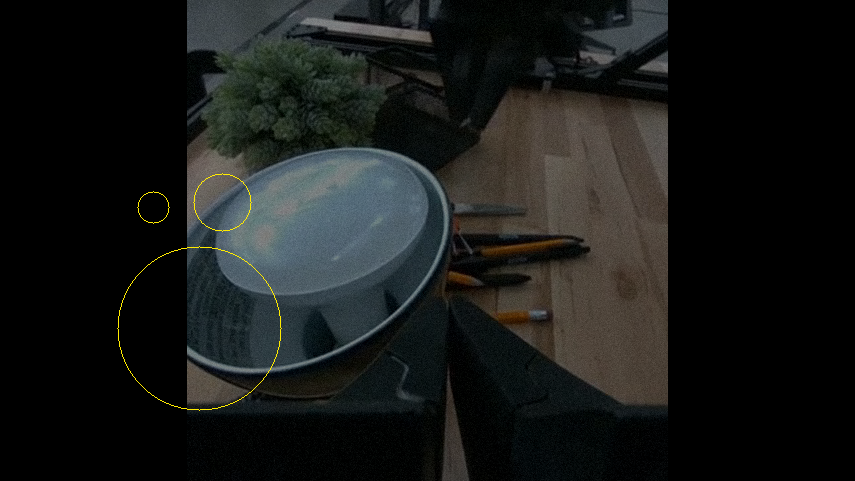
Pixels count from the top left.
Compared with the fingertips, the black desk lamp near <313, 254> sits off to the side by 5 centimeters left.
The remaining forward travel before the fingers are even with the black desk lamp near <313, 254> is 6 centimeters.
